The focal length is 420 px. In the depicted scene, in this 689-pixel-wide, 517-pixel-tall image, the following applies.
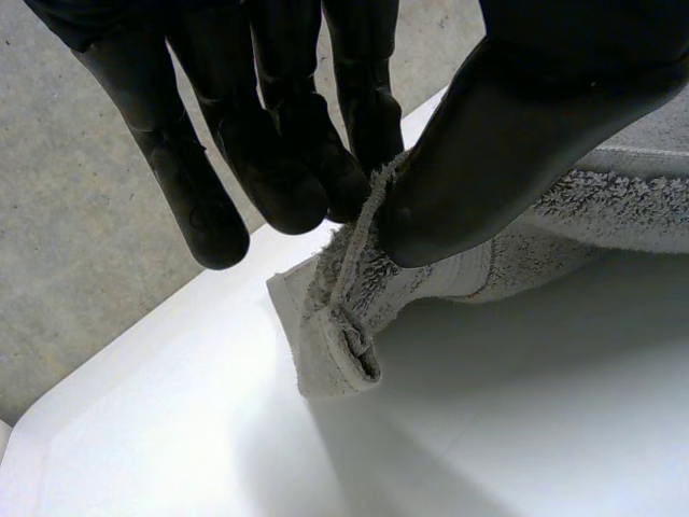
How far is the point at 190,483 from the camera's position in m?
0.294

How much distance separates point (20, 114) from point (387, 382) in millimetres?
569

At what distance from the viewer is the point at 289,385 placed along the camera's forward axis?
326 millimetres

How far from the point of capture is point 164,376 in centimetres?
44.7

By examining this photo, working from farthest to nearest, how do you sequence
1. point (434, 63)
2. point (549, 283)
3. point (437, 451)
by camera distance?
point (434, 63) → point (549, 283) → point (437, 451)

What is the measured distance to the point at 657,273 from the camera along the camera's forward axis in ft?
0.764

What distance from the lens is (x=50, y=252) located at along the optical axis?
0.568m

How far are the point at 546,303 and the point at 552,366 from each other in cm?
5.0

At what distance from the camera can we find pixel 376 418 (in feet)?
0.831

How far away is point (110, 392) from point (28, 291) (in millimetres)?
206

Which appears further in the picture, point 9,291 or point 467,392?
point 9,291

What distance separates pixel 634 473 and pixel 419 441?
0.317 ft

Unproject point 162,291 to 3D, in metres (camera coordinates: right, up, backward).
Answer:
(-0.283, -0.045, -0.649)

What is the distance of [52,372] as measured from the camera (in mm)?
593

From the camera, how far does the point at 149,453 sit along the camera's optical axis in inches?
13.73

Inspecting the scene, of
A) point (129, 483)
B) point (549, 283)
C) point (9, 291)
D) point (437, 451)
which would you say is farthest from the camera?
point (9, 291)

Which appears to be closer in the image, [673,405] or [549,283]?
[673,405]

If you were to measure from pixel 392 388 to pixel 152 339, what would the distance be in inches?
15.76

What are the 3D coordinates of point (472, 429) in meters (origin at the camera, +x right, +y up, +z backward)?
(0.064, -0.085, -0.214)

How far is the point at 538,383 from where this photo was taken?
21.5 cm

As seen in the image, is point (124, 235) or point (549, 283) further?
point (124, 235)

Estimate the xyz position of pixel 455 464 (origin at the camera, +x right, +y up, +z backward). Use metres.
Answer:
(0.053, -0.098, -0.203)

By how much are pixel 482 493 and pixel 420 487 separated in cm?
3.1
